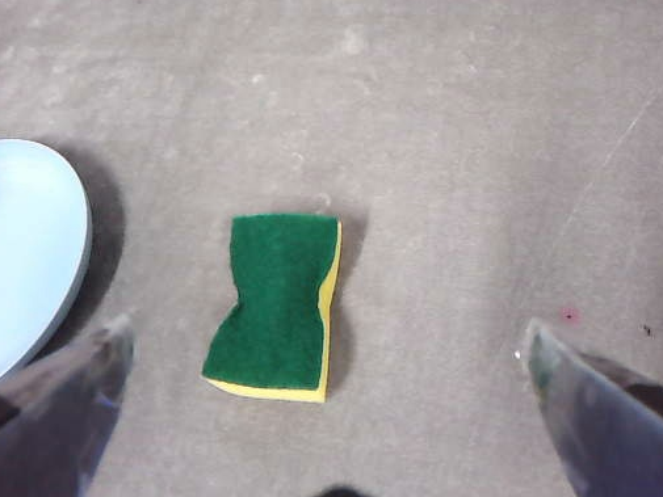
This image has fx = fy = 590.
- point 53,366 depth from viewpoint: 10.5 cm
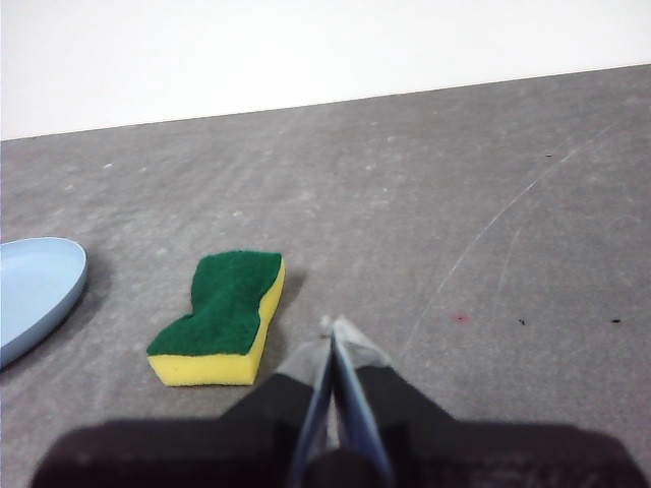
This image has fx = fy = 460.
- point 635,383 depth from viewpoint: 24.1 cm
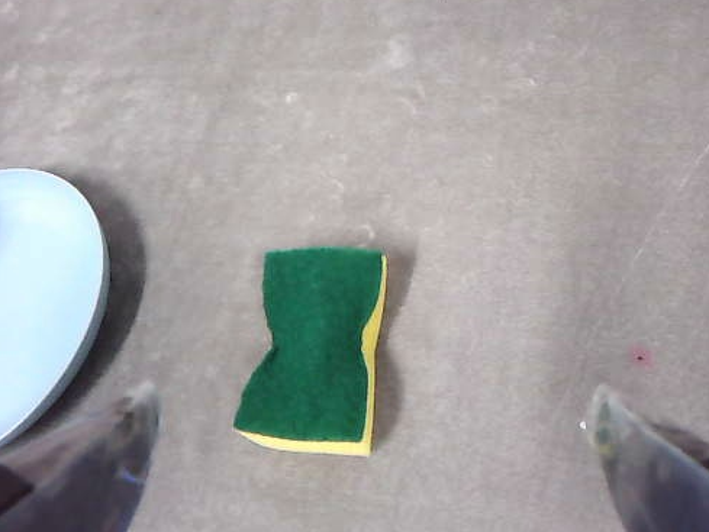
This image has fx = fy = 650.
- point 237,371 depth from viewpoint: 36.7 cm
